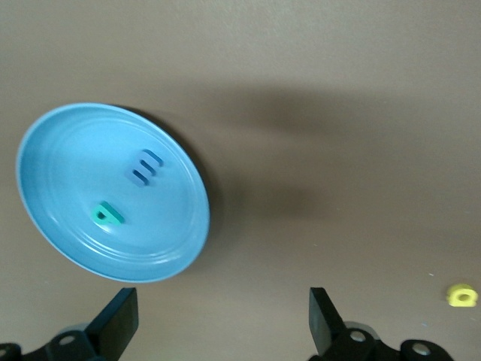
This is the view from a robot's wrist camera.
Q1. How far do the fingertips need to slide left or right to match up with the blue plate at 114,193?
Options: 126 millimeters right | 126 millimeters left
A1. 126 millimeters left

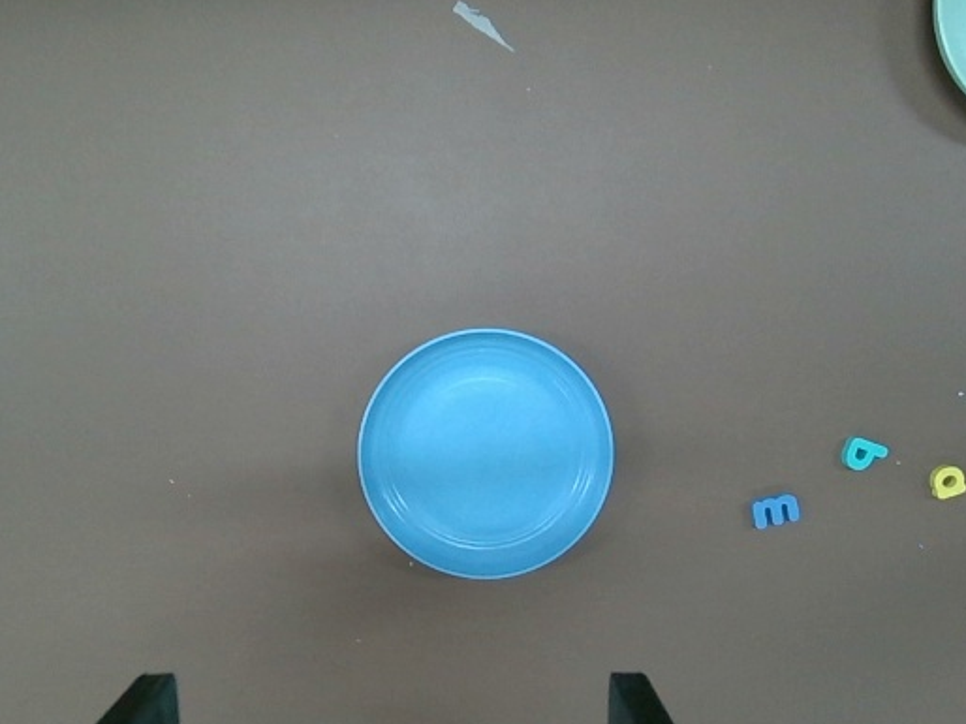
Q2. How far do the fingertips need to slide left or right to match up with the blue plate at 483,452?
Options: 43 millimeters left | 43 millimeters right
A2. 43 millimeters right

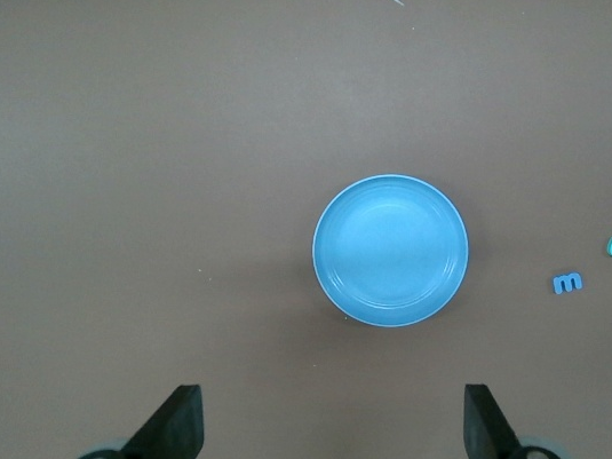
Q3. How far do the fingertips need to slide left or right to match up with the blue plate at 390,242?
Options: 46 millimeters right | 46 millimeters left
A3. 46 millimeters right

